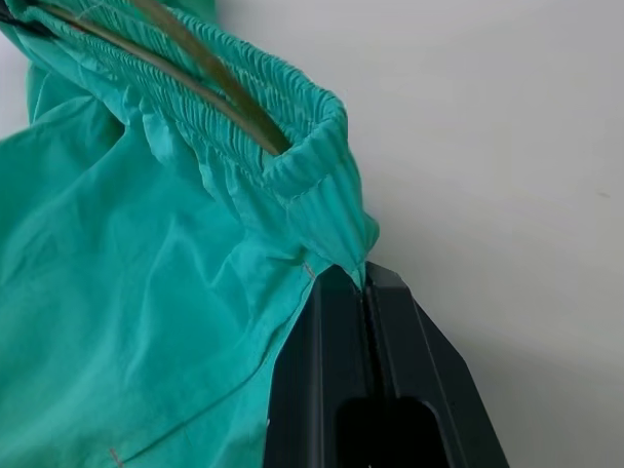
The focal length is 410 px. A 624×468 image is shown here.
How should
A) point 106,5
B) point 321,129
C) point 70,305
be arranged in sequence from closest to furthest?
1. point 321,129
2. point 106,5
3. point 70,305

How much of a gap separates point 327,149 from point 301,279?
0.185 ft

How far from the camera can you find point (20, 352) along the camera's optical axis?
0.539 feet

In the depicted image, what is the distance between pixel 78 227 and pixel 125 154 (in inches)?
1.56

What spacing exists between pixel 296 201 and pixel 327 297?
0.02 metres

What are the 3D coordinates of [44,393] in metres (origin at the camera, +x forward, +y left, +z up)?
(0.152, 0.102, -0.061)

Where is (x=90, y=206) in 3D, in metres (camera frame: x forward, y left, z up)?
(0.185, 0.102, 0.012)

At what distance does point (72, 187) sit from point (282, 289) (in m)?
0.13

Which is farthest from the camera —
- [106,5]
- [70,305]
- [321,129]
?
[70,305]

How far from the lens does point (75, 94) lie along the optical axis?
21.2 cm

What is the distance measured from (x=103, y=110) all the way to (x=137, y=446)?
6.20 inches

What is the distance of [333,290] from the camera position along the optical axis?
7.2 centimetres

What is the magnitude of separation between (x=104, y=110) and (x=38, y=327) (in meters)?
0.11

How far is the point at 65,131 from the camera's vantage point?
0.20 metres

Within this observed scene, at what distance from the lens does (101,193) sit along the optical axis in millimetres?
186

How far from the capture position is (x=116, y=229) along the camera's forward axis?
0.592 ft

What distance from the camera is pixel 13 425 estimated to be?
5.94 inches

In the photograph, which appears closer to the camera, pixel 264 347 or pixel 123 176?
pixel 264 347

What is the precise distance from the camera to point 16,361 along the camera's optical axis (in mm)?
163

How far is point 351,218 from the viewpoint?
0.250ft

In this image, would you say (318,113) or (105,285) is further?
(105,285)

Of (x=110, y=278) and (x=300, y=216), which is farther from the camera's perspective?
(x=110, y=278)

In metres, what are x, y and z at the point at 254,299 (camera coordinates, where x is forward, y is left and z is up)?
(0.126, 0.018, -0.020)
